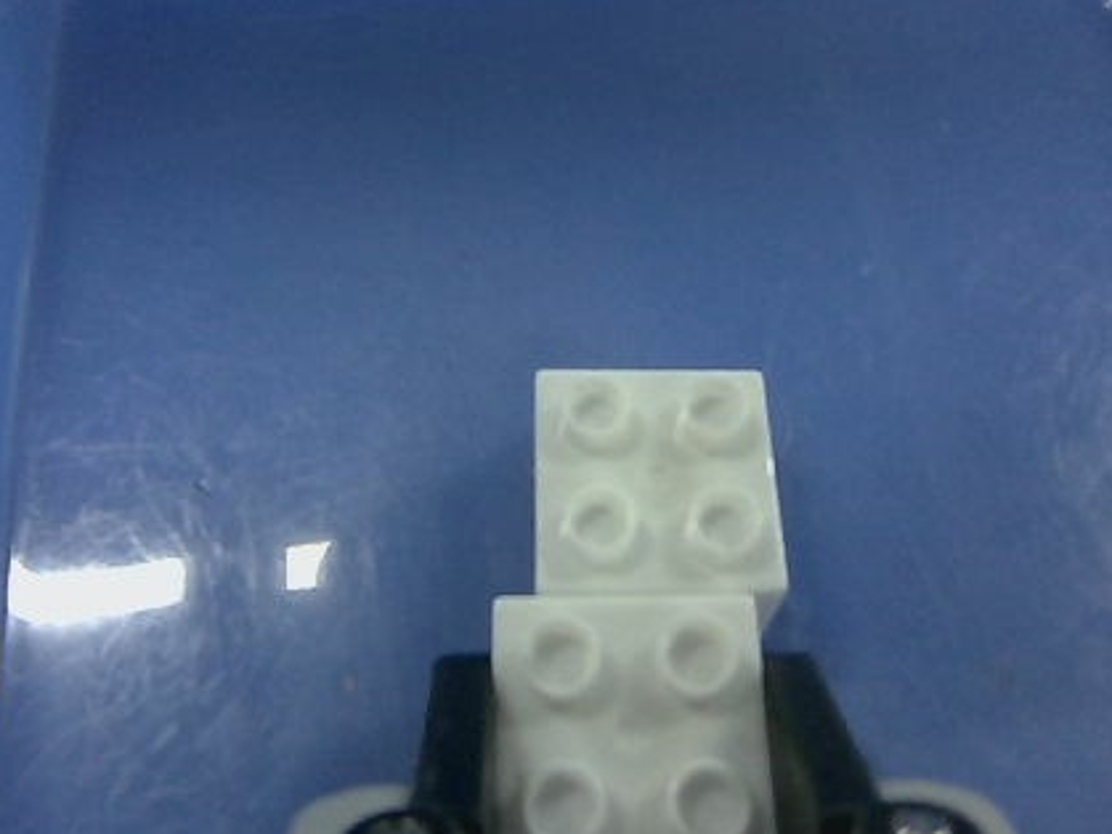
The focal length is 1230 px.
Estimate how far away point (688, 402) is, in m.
0.17
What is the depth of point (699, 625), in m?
0.15
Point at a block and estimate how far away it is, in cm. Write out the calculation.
Position in the image: (630, 752)
Endpoints: (494, 742), (765, 742)
Apparent size = 765 - 494 = 271 px
True size: about 3.1 cm
Depth = focal length * true size / apparent size = 1230 * 3.1 / 271 = 14.1 cm
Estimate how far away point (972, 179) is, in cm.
21.9
